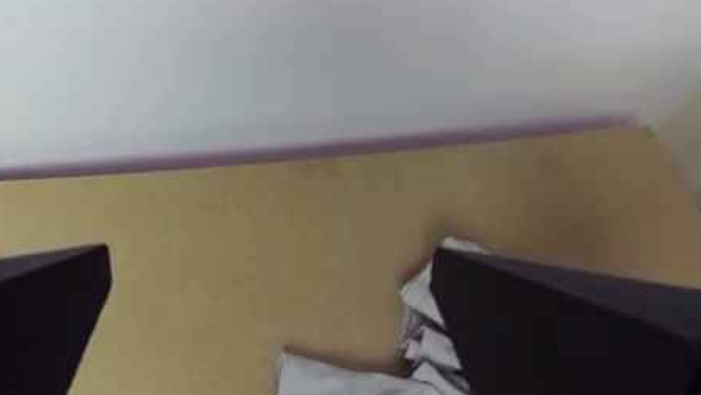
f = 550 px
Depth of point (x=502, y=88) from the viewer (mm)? 607
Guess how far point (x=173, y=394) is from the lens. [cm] 35.7
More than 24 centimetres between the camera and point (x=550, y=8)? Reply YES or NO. YES
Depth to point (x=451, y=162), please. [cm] 58.9
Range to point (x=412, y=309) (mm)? 463
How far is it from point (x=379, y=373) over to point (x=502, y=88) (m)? 0.354
